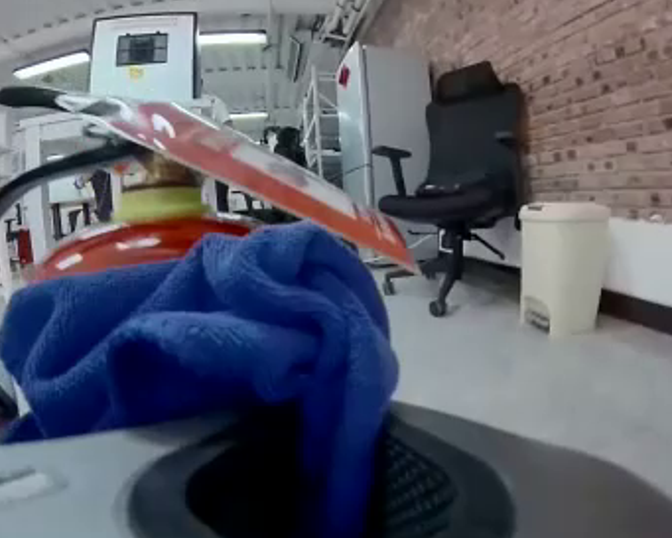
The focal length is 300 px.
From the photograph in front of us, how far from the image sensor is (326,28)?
2.848 m

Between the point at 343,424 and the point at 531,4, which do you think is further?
the point at 531,4

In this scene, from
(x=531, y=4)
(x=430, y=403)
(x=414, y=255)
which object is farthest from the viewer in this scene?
(x=414, y=255)

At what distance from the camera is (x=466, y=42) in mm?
1452

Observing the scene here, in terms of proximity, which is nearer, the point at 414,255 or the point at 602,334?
the point at 602,334

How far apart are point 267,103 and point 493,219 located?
4.122 metres

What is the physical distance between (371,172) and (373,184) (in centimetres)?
7.7

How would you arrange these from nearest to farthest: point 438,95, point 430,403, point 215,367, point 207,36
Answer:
point 215,367, point 430,403, point 438,95, point 207,36

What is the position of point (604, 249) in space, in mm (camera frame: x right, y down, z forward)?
(852, -50, 761)

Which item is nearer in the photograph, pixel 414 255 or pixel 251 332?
pixel 251 332

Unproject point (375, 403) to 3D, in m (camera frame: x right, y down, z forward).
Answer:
(0.012, 0.042, 0.088)

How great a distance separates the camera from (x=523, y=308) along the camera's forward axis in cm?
94.9

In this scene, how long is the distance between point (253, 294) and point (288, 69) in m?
4.996

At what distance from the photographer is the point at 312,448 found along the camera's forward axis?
0.091 m

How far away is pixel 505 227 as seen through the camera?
1303mm

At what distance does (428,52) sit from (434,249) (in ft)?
4.886

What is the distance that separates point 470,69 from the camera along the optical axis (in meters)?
1.280

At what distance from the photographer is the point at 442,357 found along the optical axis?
79.0 cm

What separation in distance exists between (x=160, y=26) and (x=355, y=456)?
4.614 ft

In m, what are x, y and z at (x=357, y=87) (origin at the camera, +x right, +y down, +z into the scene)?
(0.148, -1.194, 1.758)

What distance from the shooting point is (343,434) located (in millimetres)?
87

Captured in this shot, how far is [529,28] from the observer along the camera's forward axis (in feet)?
3.312

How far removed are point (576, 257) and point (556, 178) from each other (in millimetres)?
572
